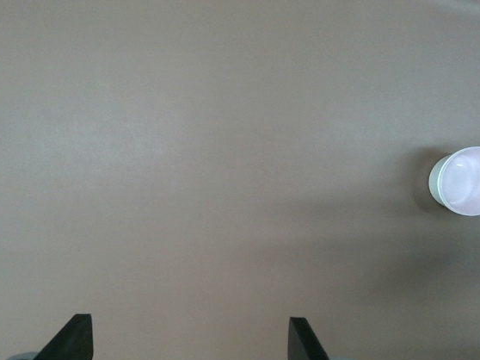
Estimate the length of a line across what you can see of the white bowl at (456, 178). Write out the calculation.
Real span ≈ 10.5 cm
Edges: (456, 152), (456, 212)
Span in pixels = 212 − 152 = 60 px
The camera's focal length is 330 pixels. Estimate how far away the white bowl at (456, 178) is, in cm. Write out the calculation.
Distance from the camera = focal length × real span ÷ span in pixels = 330 × 10.5 ÷ 60 = 57.8 cm
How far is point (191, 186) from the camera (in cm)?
62.5
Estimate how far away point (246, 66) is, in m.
0.602
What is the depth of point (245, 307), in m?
0.648
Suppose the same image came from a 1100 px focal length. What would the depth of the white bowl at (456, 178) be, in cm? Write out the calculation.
Distance from the camera = focal length × real span ÷ span in pixels = 1100 × 10.5 ÷ 60 = 192.5 cm
